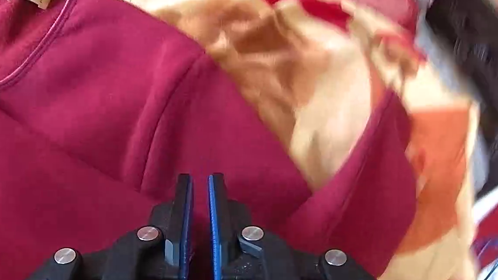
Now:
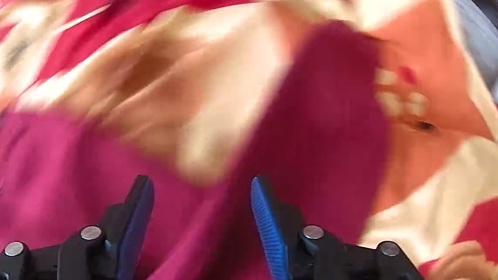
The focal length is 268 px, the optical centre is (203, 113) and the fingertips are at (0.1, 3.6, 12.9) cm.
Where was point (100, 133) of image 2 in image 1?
[224, 74]
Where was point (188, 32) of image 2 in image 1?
[303, 29]
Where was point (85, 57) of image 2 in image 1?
out of view
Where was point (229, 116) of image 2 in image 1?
[324, 123]
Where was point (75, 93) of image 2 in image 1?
[178, 17]
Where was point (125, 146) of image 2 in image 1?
[245, 102]
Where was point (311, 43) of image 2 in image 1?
[389, 98]
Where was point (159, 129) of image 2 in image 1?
[272, 102]
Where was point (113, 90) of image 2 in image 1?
[226, 38]
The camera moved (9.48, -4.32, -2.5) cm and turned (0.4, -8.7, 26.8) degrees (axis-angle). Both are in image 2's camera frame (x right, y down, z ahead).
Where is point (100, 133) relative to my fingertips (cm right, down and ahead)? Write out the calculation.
Same point in image 1: (224, 74)
Lens distortion: small
With the camera's turn undone = (224, 74) rotated by (-0.4, 8.7, -26.8) degrees = (244, 60)
Shift in x = 244 - 100 = 144 px
Pixels from centre = 244 - 203 = 41 px
Depth = (focal length × move right - pixels from centre × move ahead) / shift = (268 × 9.48 - 41 × (-2.5)) / 144 = (2540.64 - (-102.5)) / 144 = 2643.14 / 144 = 18.4 cm
Right of the camera ≈ -7.4 cm
Down from the camera ≈ 1.5 cm
From the fingertips = (right, down, depth) - fingertips = (-7.4, 1.5, 18.4) - (0.1, 3.6, 12.9) = (-7.5, -2.1, 5.5) cm
Is that point where the fingertips would close? no
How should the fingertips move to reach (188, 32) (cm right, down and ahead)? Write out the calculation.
Same point in image 1: (303, 29)
Lens distortion: noticeable, but triangulation still works here
With the camera's turn undone = (303, 29) rotated by (-0.4, 8.7, -26.8) degrees = (298, -21)
Shift in x = 298 - 188 = 110 px
Pixels from centre = 298 - 203 = 95 px
Depth = (focal length × move right - pixels from centre × move ahead) / shift = (268 × 9.48 - 95 × (-2.5)) / 110 = (2540.64 - (-237.5)) / 110 = 2778.14 / 110 = 25.3 cm
Right of the camera ≈ -1.5 cm
Down from the camera ≈ -7.8 cm
From the fingertips = (right, down, depth) - fingertips = (-1.5, -7.8, 25.3) - (0.1, 3.6, 12.9) = (-1.6, -11.4, 12.4) cm
Is that point where the fingertips would close? no
